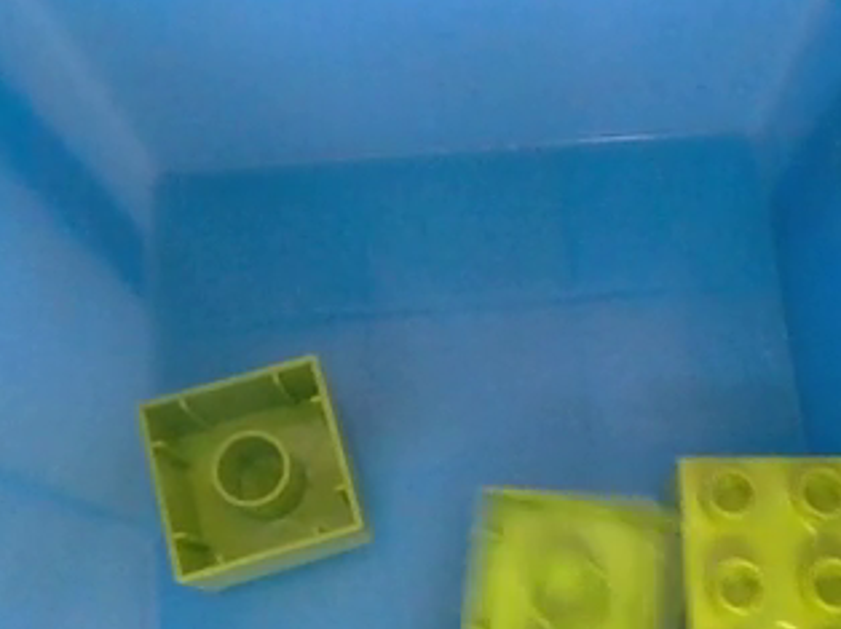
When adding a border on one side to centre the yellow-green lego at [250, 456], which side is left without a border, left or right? Right
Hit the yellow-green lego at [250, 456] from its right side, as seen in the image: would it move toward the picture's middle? No
